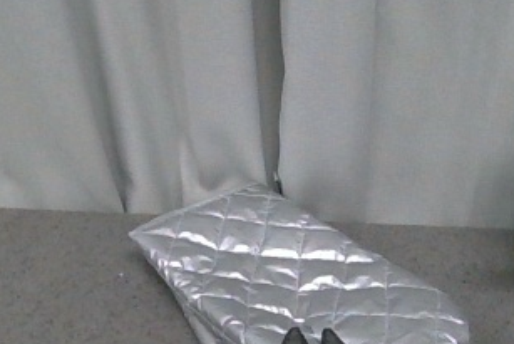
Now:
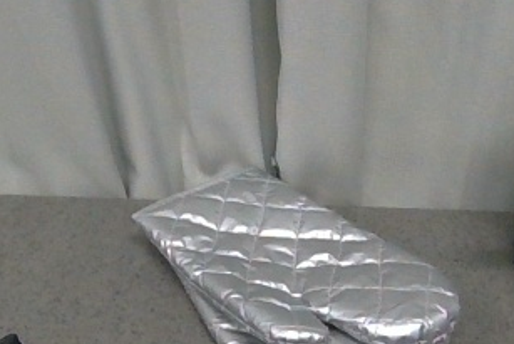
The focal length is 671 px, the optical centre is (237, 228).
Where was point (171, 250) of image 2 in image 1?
[169, 271]
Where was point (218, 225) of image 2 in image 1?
[218, 244]
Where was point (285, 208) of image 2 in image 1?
[287, 227]
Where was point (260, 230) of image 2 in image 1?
[261, 250]
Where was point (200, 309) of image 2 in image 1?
[198, 334]
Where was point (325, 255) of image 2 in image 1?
[329, 278]
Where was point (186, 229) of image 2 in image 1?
[185, 248]
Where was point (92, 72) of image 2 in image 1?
[89, 84]
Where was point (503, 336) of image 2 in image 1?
out of view
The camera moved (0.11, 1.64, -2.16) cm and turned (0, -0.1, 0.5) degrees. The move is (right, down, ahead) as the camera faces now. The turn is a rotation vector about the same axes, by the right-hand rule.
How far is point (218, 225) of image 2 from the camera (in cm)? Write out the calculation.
Same point in image 1: (218, 244)
Lens distortion: small
With the camera's turn undone = (218, 244) rotated by (0, 0.1, -0.5) degrees = (219, 244)
Disparity in y = 244 − 225 = 19 px
Pixels from centre = 244 − 228 = 16 px
Depth = (focal length × move down − pixels from centre × move ahead) ÷ disparity = (671 × 1.64 − 16 × (-2.16)) ÷ 19 = (1100.44 − (-34.56)) ÷ 19 = 1135 ÷ 19 = 59.7 cm
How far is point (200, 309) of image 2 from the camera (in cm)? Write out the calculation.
Same point in image 1: (198, 334)
Lens distortion: small
With the camera's turn undone = (198, 334) rotated by (0, 0.1, -0.5) degrees = (200, 334)
Disparity in y = 334 − 309 = 25 px
Pixels from centre = 334 − 228 = 106 px
Depth = (focal length × move down − pixels from centre × move ahead) ÷ disparity = (671 × 1.64 − 106 × (-2.16)) ÷ 25 = (1100.44 − (-228.96)) ÷ 25 = 1329.4 ÷ 25 = 53.2 cm
